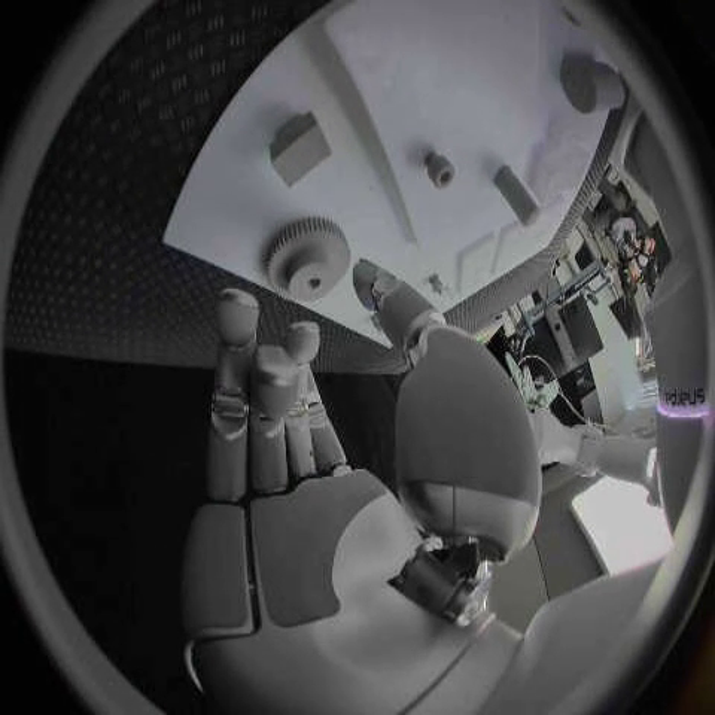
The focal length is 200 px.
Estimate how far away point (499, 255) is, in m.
0.227
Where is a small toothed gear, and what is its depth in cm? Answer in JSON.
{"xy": [309, 256], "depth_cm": 11.8}
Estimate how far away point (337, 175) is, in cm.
9.4
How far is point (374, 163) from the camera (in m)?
0.094
